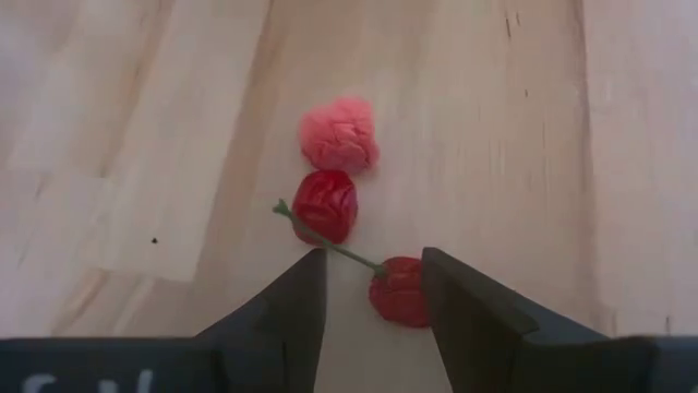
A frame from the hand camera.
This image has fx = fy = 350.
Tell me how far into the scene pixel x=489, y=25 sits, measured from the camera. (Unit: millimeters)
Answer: 152 mm.
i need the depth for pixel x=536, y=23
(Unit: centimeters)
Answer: Looks like 15.1 cm.
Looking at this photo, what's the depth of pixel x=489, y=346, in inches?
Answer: About 2.7 in.
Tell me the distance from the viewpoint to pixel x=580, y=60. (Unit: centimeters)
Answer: 14.4 cm, roughly.
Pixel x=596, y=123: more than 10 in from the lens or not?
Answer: No
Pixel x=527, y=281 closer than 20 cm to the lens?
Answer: Yes
